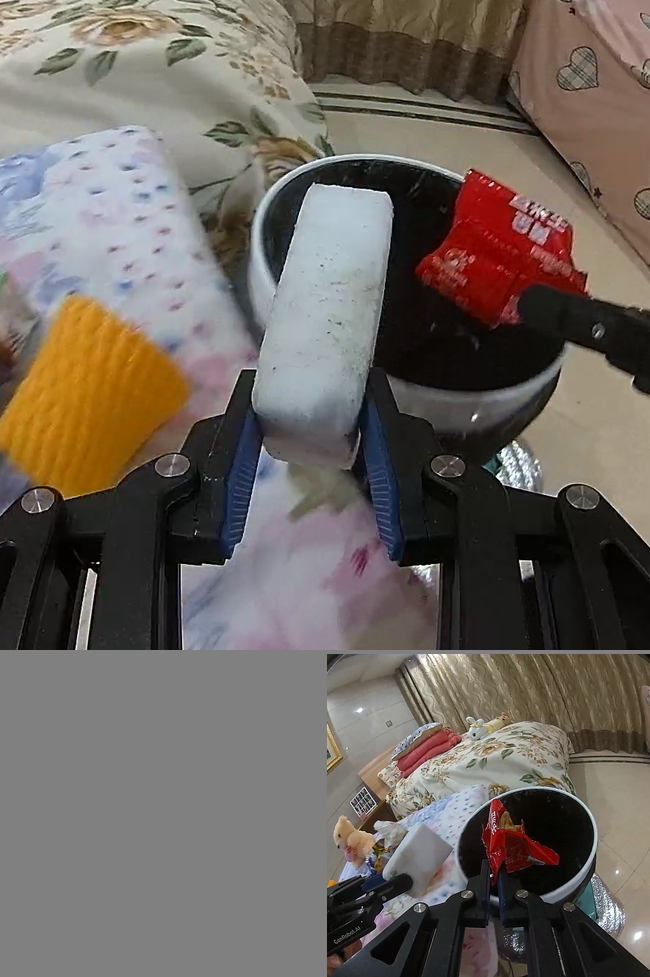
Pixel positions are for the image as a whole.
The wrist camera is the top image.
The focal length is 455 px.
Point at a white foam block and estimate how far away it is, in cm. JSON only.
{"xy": [326, 320], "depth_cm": 11.1}
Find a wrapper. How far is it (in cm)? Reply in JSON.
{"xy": [505, 255], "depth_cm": 17.7}
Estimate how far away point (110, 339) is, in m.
0.161
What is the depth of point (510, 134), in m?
1.685
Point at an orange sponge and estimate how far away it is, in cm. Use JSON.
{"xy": [87, 394], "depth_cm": 15.1}
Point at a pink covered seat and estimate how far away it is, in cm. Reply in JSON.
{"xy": [645, 137], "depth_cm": 109.0}
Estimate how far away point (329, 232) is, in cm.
12.9
